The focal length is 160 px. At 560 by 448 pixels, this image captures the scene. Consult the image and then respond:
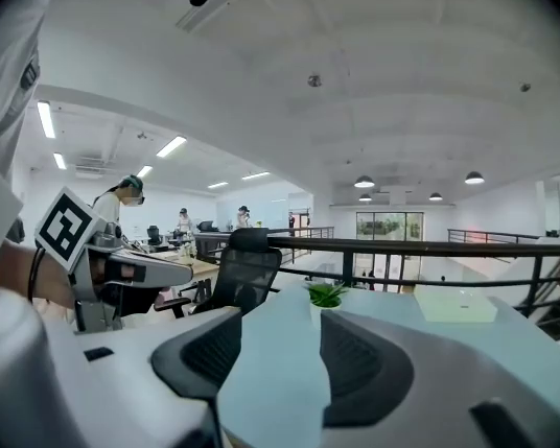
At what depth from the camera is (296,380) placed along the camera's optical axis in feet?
0.861

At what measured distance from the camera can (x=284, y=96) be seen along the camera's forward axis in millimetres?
2654

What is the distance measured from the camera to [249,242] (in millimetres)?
1032

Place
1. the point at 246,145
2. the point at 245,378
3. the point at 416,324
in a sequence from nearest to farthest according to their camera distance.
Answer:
the point at 245,378, the point at 416,324, the point at 246,145

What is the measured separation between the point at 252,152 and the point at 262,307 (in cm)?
226.9

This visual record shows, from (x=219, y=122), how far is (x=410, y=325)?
240.1 cm

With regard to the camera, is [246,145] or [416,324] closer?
[416,324]

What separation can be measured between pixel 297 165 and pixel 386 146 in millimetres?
2800

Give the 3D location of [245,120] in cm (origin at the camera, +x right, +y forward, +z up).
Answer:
(-50.9, 207.1, 151.6)

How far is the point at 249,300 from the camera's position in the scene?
87.9 centimetres

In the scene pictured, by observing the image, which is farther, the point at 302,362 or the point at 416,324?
the point at 416,324

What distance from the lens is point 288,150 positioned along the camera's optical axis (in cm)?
327.8

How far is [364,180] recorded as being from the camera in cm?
356.4

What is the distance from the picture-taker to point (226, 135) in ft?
6.030

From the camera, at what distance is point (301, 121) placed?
3.389 m

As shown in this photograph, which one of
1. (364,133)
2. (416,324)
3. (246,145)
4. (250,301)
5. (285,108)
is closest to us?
(416,324)

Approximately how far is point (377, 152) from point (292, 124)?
295.9 cm

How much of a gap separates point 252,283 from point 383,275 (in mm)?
8548

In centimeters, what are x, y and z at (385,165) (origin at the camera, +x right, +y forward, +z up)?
(372.7, 487.6, 213.8)

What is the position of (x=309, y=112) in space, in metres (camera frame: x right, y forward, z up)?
(0.643, 3.068, 2.470)

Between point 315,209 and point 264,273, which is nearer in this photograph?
point 264,273

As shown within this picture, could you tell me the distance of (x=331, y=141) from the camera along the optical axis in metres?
4.093

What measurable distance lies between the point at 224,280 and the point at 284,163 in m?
2.796
